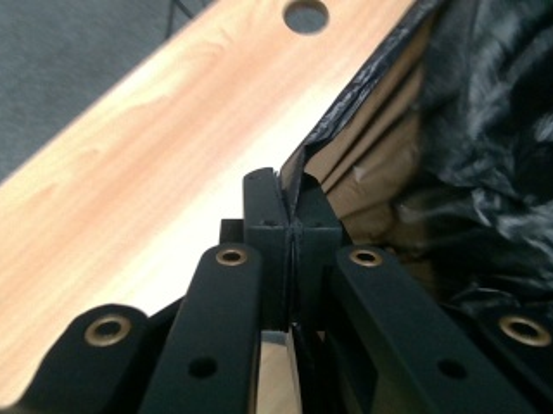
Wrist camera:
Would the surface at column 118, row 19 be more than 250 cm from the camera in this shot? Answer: Nope.
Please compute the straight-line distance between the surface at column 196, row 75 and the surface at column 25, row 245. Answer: Approximately 23.2 cm.
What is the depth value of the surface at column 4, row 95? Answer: Approximately 105.5 cm.
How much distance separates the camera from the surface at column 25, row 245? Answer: Approximately 32.6 cm.
